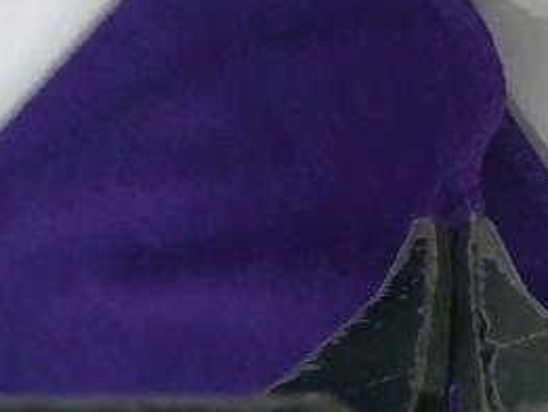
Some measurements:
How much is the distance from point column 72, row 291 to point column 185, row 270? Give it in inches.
about 1.7 inches
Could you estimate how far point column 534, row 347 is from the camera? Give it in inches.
about 3.5 inches
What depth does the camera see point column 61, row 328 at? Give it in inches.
about 11.2 inches
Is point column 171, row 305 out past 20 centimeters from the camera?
yes
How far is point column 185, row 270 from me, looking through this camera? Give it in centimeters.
about 25.2 centimeters
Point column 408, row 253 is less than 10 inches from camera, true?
yes
